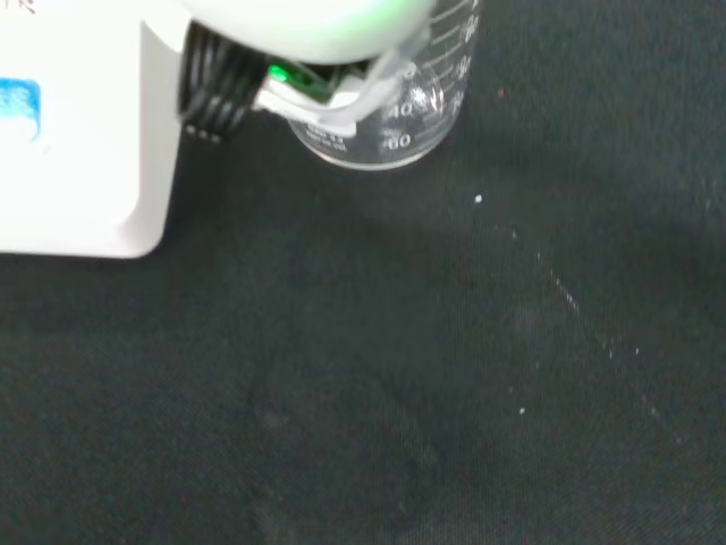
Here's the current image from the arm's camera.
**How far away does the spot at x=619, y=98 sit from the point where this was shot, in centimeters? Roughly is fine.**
Approximately 19 centimetres.

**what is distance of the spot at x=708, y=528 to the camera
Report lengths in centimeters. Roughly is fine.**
Approximately 15 centimetres.

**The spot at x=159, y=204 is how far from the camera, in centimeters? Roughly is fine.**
Approximately 16 centimetres.

